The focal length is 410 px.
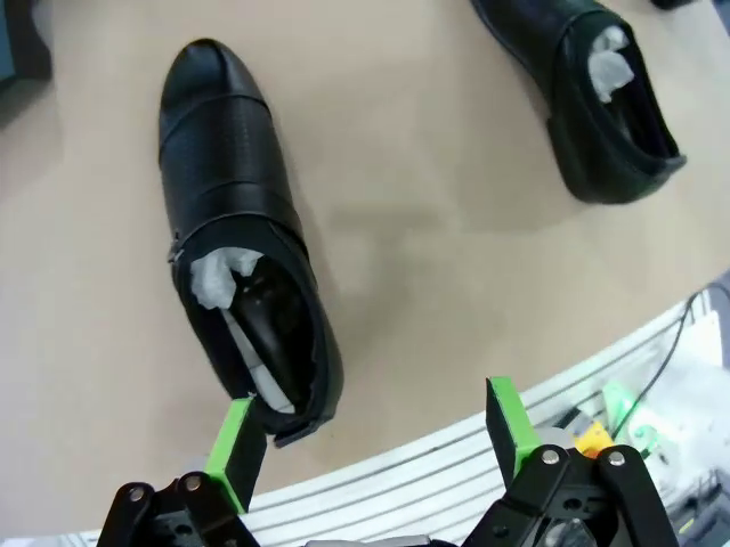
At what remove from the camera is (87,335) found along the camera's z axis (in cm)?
27.9

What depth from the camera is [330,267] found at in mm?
291

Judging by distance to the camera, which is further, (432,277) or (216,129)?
(432,277)

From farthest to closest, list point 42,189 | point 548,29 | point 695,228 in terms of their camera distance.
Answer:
point 695,228 > point 42,189 > point 548,29

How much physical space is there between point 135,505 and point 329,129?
0.860ft

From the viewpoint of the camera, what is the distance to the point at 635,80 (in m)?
0.225

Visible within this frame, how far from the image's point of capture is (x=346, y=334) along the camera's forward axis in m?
0.295

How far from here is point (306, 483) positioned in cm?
44.4

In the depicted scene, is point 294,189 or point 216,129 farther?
point 294,189

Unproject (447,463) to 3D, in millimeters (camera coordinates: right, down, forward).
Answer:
(95, 217, 453)

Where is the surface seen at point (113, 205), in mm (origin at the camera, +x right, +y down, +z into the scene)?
(-195, -57, 274)

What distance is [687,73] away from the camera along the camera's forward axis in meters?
0.302

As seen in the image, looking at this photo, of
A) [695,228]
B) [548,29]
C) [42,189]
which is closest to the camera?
[548,29]

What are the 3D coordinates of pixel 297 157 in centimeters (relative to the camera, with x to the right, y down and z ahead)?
(-5.0, -8.7, 28.3)

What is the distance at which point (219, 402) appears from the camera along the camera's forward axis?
0.956ft

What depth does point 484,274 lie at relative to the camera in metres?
0.299

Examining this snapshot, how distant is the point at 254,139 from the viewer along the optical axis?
23.1 cm

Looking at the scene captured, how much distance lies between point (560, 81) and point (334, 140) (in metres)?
0.163

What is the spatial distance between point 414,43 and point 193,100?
170 millimetres

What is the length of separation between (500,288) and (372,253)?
10.0 centimetres

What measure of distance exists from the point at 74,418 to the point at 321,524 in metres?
0.316

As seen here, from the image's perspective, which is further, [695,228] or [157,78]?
[695,228]

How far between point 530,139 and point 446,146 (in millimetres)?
71
